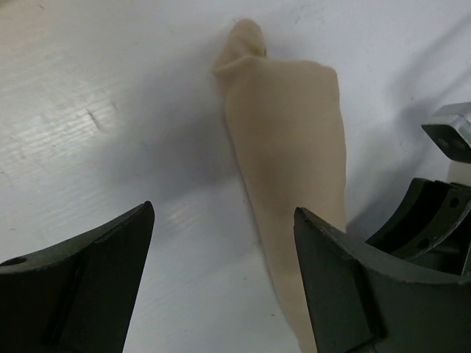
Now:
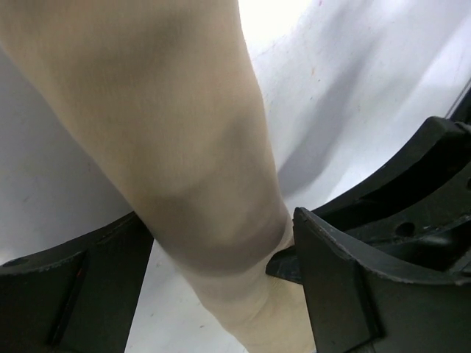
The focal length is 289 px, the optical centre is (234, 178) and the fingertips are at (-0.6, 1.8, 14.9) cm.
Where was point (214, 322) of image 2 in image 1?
[281, 316]
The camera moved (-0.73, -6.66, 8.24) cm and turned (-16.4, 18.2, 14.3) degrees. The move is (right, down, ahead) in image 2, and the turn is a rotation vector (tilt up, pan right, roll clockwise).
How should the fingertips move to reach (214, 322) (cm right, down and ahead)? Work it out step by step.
In image 1: (281, 316)
Lens distortion: small
Corrected for the turn = (281, 316) rotated by (16.4, -18.2, -14.3) degrees = (209, 220)
Disparity in y = 220 - 322 = -102 px
Pixels from centre = 220 - 178 = 42 px
Depth = (focal length · move down - pixels from centre · move ahead) / disparity = (289 · (-6.66) - 42 · 8.24) / (-102) = (-1924.74 - 346.08) / (-102) = -2270.82 / (-102) = 22.3 cm
Right of the camera = (x - centre x) · depth / focal length = (214 - 234) · 22.3 / 289 = -1.5 cm
Down from the camera = (y - centre y) · depth / focal length = (322 - 178) · 22.3 / 289 = 11.1 cm
Offset = (right, down, depth) - fingertips = (-1.5, 11.1, 22.3) - (-0.6, 1.8, 14.9) = (-0.9, 9.3, 7.4) cm
Between the fingers? no
